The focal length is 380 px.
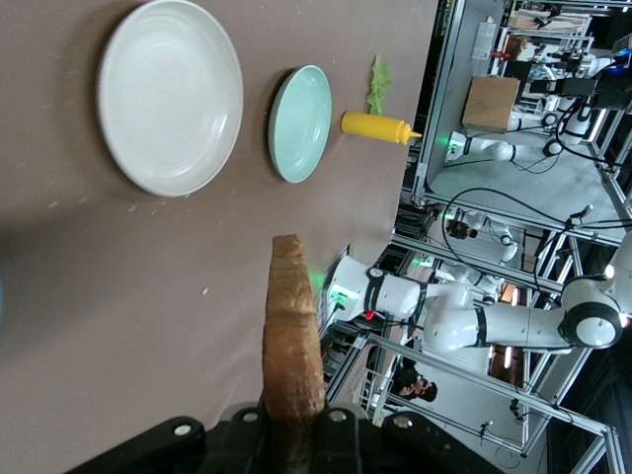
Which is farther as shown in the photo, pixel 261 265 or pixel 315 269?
pixel 315 269

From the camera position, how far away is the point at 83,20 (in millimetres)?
328

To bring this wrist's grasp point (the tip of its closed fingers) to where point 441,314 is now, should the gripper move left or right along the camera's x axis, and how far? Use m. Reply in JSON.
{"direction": "right", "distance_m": 0.341}

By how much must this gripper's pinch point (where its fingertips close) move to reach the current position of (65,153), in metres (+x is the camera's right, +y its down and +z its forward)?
(-0.220, -0.142, 0.181)

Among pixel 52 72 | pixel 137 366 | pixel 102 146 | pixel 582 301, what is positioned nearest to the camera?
pixel 52 72

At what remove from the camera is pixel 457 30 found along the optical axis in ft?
6.587

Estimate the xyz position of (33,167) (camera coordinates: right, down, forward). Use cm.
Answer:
(-24.4, -6.3, 32.4)

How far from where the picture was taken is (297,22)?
0.615 meters

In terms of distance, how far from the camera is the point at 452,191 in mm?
2783

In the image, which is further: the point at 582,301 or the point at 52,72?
the point at 582,301

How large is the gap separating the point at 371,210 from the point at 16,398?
1154 millimetres

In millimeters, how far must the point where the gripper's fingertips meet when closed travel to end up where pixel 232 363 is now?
630

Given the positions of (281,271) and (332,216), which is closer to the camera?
(281,271)

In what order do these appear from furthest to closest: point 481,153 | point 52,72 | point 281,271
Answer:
point 481,153 > point 52,72 > point 281,271

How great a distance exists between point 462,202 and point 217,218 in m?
2.428

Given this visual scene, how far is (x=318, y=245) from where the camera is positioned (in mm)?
995

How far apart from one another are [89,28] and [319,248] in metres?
0.733

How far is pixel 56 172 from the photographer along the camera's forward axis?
1.124 feet

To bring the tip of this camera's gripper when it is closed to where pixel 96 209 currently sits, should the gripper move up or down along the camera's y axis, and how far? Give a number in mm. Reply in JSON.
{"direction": "up", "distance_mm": 95}

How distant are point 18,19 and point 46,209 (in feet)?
0.495

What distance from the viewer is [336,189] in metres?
0.991

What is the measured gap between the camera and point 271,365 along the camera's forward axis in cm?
12.1

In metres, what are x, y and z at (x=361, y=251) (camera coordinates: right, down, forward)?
(0.159, 0.036, 1.427)

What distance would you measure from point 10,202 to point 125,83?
0.486 feet

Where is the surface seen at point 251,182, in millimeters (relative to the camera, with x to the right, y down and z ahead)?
(-111, -98, 631)

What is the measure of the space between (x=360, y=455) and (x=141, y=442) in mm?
60

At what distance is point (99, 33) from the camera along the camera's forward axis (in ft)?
1.122
